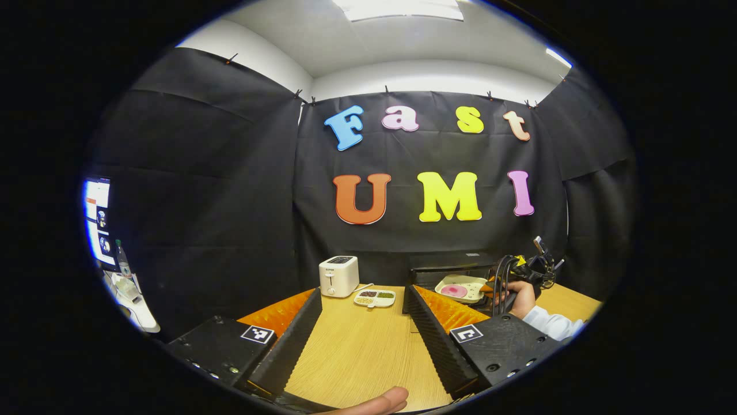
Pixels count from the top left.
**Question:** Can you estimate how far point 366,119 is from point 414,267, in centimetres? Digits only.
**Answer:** 97.4

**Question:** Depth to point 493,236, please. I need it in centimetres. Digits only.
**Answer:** 78.4

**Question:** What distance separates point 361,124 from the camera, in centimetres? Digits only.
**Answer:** 100.2

